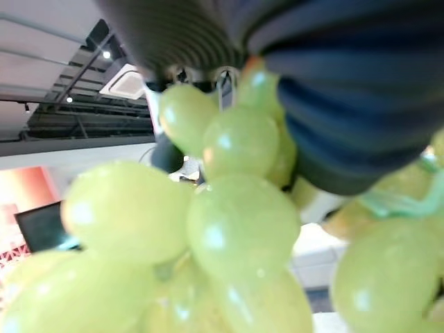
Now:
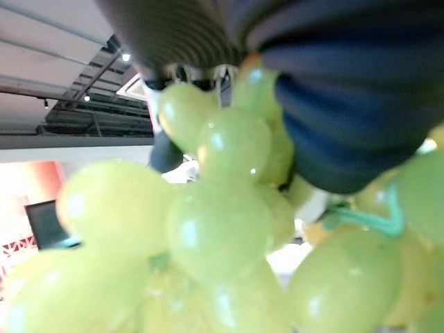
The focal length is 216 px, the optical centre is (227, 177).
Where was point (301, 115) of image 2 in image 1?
on the gripper
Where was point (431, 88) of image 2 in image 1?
on the gripper
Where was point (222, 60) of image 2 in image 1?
on the gripper
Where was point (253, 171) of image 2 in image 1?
moved
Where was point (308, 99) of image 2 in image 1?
on the gripper
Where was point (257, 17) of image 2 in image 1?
on the gripper
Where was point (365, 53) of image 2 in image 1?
on the gripper
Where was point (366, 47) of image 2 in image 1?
on the gripper
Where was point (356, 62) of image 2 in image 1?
on the gripper
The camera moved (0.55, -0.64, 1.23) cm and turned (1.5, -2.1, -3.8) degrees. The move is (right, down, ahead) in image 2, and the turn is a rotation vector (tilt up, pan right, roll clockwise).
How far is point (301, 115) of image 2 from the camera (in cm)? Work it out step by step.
Same point in image 1: it moves with the camera, so can't triangulate
Depth by eye ≈ 6.1 cm
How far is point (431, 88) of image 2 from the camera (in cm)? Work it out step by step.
Same point in image 1: it moves with the camera, so can't triangulate
Depth by eye ≈ 4.7 cm
